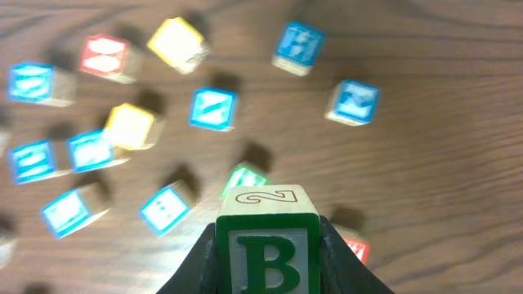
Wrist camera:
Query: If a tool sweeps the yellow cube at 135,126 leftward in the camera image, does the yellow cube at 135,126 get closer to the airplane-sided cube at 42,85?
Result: yes
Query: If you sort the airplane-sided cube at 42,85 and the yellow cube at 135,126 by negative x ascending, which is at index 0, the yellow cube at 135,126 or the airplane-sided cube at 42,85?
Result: the yellow cube
